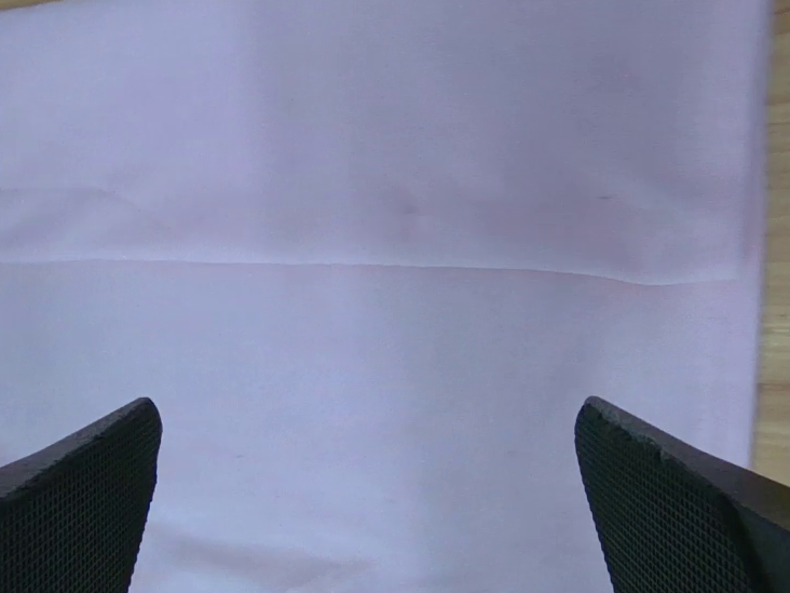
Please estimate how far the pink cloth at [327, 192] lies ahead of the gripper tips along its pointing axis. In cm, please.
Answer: 13.4 centimeters
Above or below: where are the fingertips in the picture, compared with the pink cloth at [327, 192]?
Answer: Below
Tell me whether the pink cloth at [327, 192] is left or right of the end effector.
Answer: Left
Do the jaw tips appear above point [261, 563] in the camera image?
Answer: Yes
